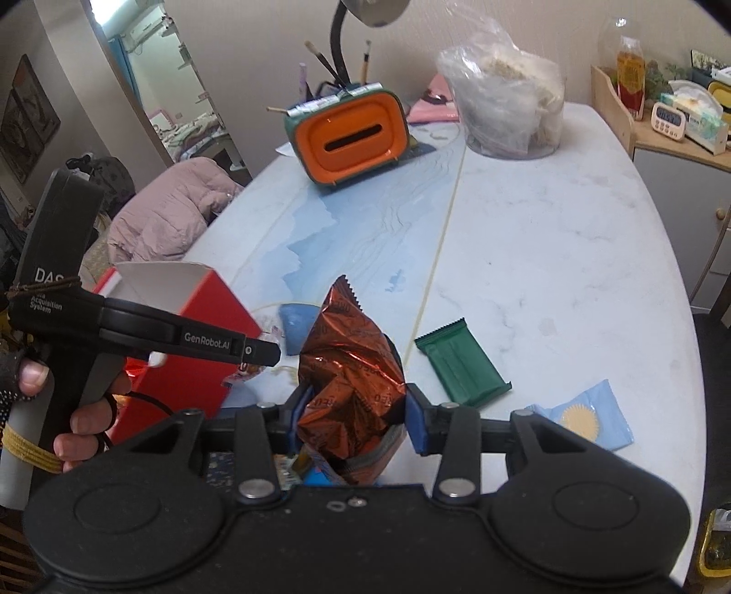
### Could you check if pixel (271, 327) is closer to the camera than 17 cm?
no

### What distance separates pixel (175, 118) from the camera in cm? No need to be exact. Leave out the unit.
369

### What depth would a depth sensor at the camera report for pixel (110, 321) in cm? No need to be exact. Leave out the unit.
12

